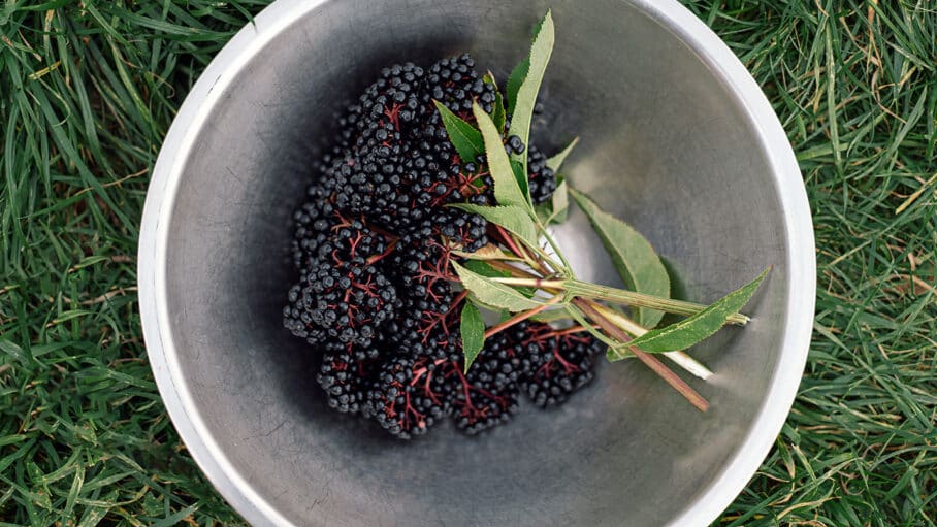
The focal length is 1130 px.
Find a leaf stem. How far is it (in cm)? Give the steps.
Location: (603, 293)
Endpoints: (492, 263), (746, 320)
Apparent size = sqrt((746 - 492)^2 + (320 - 263)^2) = 260 px
True size ≈ 11.8 cm
Distance from the camera = focal length * true size / apparent size = 1130 * 11.8 / 260 = 51.3 cm
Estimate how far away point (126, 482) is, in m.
0.601
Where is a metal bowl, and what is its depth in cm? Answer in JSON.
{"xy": [535, 463], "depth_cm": 56.6}
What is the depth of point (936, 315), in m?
0.623
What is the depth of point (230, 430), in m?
0.522
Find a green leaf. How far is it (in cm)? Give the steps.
Location: (530, 80)
Endpoints: (522, 154), (549, 11)
Apparent size = sqrt((549 - 522)^2 + (154 - 11)^2) = 146 px
True size ≈ 6.3 cm
Distance from the camera = focal length * true size / apparent size = 1130 * 6.3 / 146 = 48.8 cm
